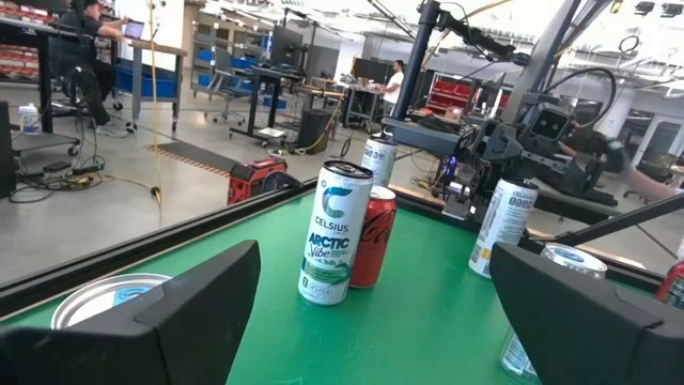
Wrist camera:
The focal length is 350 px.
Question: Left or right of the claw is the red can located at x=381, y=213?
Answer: right

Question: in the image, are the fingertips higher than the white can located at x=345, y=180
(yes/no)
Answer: no

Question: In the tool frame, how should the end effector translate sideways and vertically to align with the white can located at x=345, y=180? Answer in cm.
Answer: left 1 / down 4

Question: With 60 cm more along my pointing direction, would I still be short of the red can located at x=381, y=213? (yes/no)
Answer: no

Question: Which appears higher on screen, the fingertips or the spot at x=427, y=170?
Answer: the spot at x=427, y=170

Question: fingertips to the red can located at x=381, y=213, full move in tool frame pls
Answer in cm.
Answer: right 3 / down 10 / forward 27

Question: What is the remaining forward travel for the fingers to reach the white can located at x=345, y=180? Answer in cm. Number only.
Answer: 22

